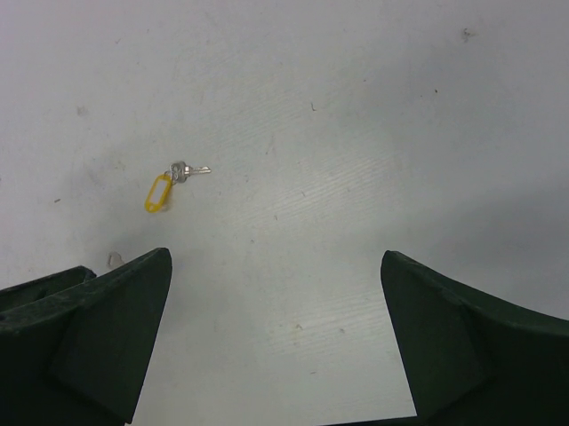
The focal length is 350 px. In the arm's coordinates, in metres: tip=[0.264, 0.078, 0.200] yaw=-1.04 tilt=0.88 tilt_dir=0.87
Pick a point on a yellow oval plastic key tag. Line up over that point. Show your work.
Yellow oval plastic key tag: at (163, 184)
Where the gripper would land: (357, 220)
Offset right in the image ≈ -0.223 m
Offset up in the image ≈ 0.036 m
Image right, in the arm's axes = (cos(yaw), sin(yaw)) = (cos(-1.04), sin(-1.04)) = (0.506, -0.862)
Image up, in the arm's axes = (-sin(yaw), cos(yaw)) = (0.862, 0.506)
Move = offset right × image right + offset up × image up = -0.223 × (0.506, -0.862) + 0.036 × (0.862, 0.506) = (-0.082, 0.210) m
Goal = tip + move = (0.264, 0.078) + (-0.082, 0.210) = (0.182, 0.288) m
Distance to move = √((-0.082)² + 0.210²) = 0.225 m
Already lined up (within 0.02 m)? 0.225 ≥ 0.02, so no
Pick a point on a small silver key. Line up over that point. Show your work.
Small silver key: at (180, 170)
Where the gripper would land: (357, 220)
Offset right in the image ≈ -0.201 m
Offset up in the image ≈ 0.051 m
Image right, in the arm's axes = (cos(yaw), sin(yaw)) = (cos(-1.04), sin(-1.04)) = (0.506, -0.862)
Image up, in the arm's axes = (-sin(yaw), cos(yaw)) = (0.862, 0.506)
Move = offset right × image right + offset up × image up = -0.201 × (0.506, -0.862) + 0.051 × (0.862, 0.506) = (-0.058, 0.199) m
Goal = tip + move = (0.264, 0.078) + (-0.058, 0.199) = (0.206, 0.277) m
Distance to move = √((-0.058)² + 0.199²) = 0.207 m
Already lined up (within 0.02 m)? 0.207 ≥ 0.02, so no
